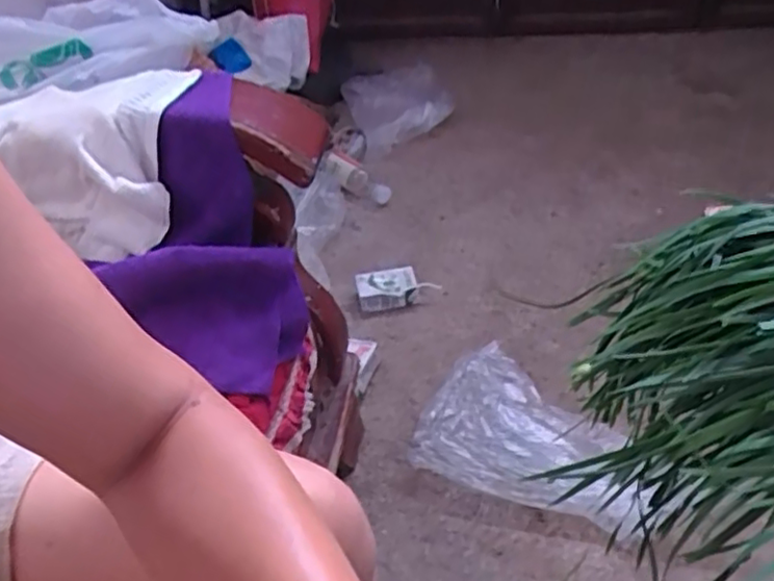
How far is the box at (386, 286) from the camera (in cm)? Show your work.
Edges: (356, 294), (417, 284)
Actual size ≈ 11.1 cm
Size in pixels = sqrt((417 - 356)^2 + (294 - 284)^2) = 62 px
Focal length ≈ 680 px
Distance = focal length * actual size / size in pixels = 680 * 11.1 / 62 = 121.7 cm
